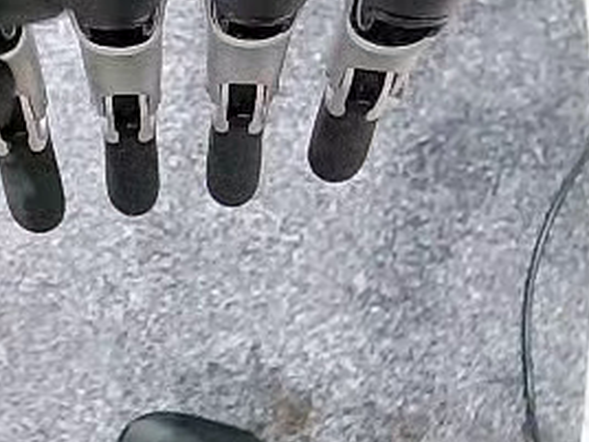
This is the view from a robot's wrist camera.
Of the point at (113, 190) and the point at (106, 401), which one is farther from the camera?
A: the point at (106, 401) B: the point at (113, 190)
A: the point at (106, 401)
How far would I have to move to get from the point at (543, 71) to the point at (80, 355) in a straight line?
A: 44.6 centimeters B: 192.3 centimeters C: 92.6 centimeters
A: 44.6 centimeters
Answer this for the image: the point at (157, 258) closer to the camera than the point at (543, 71)?
A: Yes B: No
A: Yes
So how far is the point at (385, 271) from the point at (113, 190)?
A: 43.1 centimeters B: 21.3 centimeters
A: 43.1 centimeters
Which one is more distant from the lens: the point at (385, 271) or the point at (45, 185)?
A: the point at (385, 271) B: the point at (45, 185)
A: the point at (385, 271)
How much is the distance from the point at (45, 185) to the point at (157, 258)?
A: 14.5 centimeters B: 41.1 centimeters C: 24.4 centimeters
B: 41.1 centimeters
What distance separates the point at (80, 355) from the camera?
A: 27.5 centimeters B: 14.3 centimeters C: 53.1 centimeters
C: 53.1 centimeters
